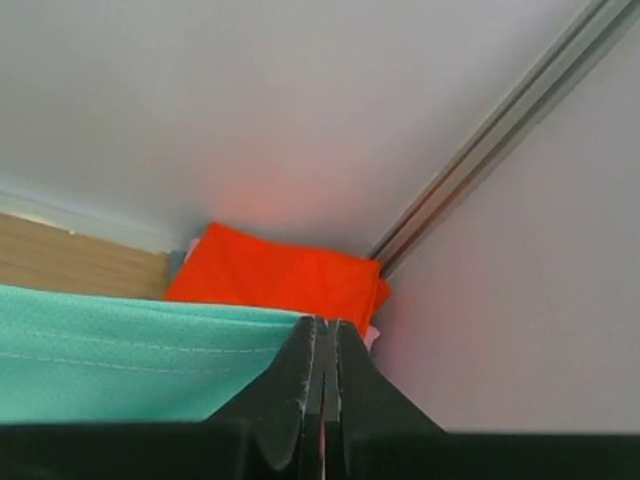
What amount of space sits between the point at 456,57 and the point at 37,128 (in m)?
0.436

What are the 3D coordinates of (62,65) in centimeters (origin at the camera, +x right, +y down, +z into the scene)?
(-24.6, -16.6, 61.0)

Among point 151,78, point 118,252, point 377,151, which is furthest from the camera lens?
point 118,252

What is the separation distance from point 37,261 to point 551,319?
1.773 feet

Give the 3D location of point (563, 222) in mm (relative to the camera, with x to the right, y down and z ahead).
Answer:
(210, -15, 541)

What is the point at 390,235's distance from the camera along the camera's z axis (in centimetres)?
80.0

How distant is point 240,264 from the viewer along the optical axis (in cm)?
72.9

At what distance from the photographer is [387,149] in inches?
27.36

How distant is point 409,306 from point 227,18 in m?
0.377

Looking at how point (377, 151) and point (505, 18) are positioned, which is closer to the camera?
point (505, 18)

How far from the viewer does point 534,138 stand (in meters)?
0.613

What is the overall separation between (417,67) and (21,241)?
470 millimetres

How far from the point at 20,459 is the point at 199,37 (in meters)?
0.594

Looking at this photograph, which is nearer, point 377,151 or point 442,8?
point 442,8

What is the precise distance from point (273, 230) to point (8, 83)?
0.334m

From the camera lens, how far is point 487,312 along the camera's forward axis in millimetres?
602

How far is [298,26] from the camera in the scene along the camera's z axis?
57.7cm

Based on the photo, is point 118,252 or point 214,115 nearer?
point 214,115

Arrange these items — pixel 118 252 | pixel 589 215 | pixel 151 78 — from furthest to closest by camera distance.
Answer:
pixel 118 252, pixel 151 78, pixel 589 215

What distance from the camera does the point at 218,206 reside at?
766 millimetres

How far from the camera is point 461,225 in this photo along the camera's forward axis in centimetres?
69.0

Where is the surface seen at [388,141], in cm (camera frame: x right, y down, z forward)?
(7.5, -10.6, 68.6)

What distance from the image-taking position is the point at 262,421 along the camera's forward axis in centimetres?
8.4
